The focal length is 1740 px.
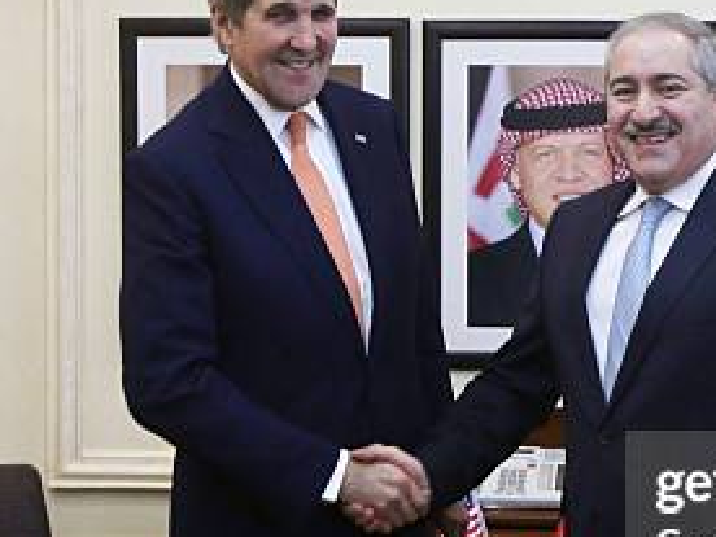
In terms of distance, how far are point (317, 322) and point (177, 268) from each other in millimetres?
215

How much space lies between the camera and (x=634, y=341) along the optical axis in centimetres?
240

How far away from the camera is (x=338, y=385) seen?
2.55m

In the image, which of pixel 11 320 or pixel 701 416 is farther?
pixel 11 320

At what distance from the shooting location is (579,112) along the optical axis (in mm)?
3606

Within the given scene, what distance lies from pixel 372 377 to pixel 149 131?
4.27 feet

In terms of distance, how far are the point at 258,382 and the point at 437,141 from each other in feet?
3.99

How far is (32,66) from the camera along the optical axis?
3747 mm

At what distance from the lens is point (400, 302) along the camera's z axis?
104 inches

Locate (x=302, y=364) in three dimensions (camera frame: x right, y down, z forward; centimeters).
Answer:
(-8, 14, 253)

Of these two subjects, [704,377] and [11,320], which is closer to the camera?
[704,377]

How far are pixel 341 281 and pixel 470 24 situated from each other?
121 cm

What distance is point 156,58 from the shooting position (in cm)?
370

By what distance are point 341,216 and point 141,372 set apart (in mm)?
384

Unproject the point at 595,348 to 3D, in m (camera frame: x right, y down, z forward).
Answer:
(0.34, 0.11, 2.47)

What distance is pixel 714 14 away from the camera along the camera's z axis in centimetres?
358

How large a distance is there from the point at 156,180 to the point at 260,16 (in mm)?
279

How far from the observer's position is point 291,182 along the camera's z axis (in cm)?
257

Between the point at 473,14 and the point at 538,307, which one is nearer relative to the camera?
the point at 538,307

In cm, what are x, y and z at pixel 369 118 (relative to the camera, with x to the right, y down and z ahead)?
(2, -23, 273)

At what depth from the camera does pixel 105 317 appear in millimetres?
3742
